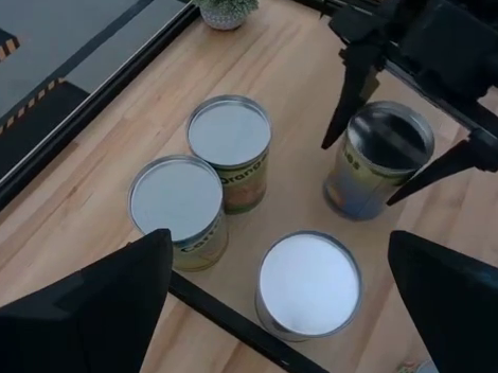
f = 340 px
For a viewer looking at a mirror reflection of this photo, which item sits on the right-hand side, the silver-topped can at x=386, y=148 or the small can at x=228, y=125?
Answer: the small can
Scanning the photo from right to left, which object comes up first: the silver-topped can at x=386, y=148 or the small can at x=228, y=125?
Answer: the silver-topped can
